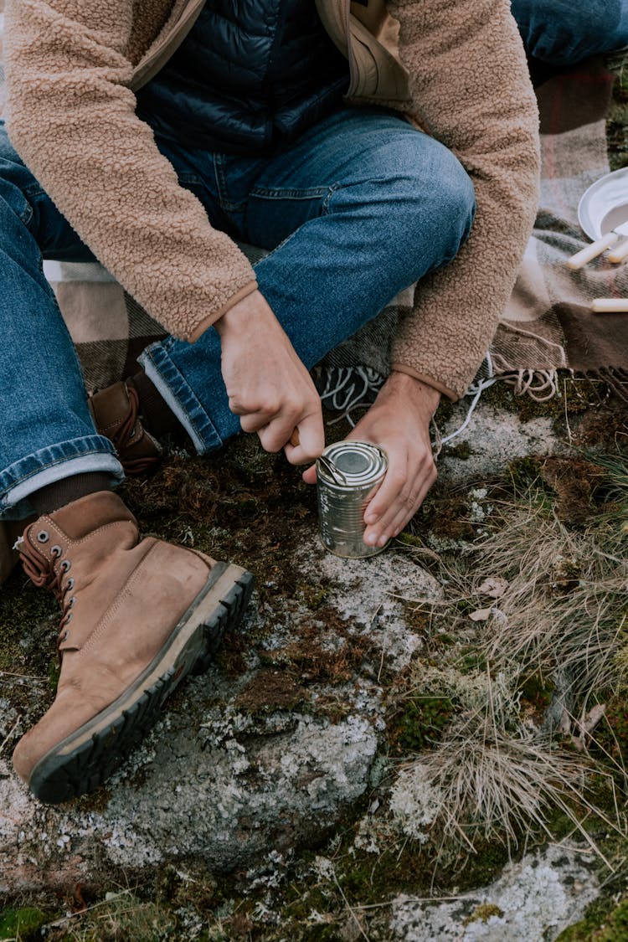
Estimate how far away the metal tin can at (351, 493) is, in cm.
207.6
